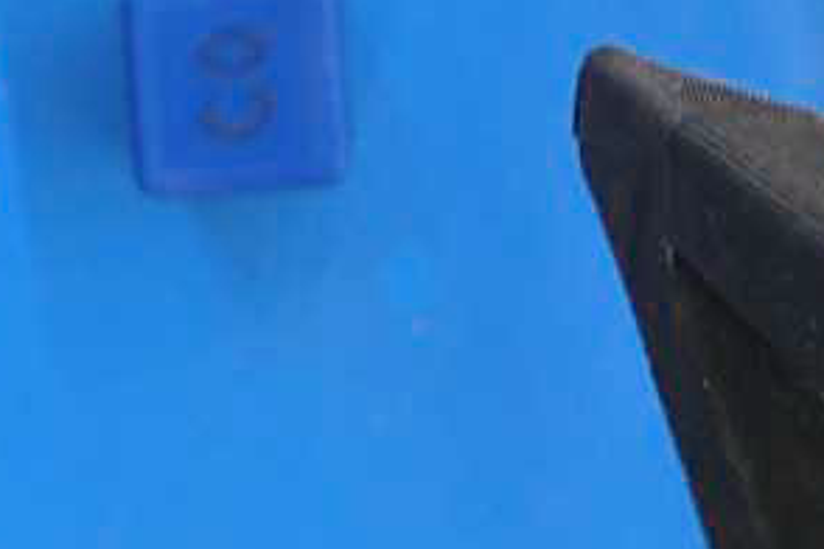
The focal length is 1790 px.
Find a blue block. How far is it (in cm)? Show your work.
Pixel: (236, 79)
Edges: (126, 83), (344, 69)
Span in the image = √((344 − 126)² + (83 − 69)²) = 218 px
True span ≈ 4.0 cm
Distance from the camera = focal length × true span / span in the image = 1790 × 4.0 / 218 = 32.8 cm
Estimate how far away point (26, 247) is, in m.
0.370
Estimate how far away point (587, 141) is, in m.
0.163
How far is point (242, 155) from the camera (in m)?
0.328
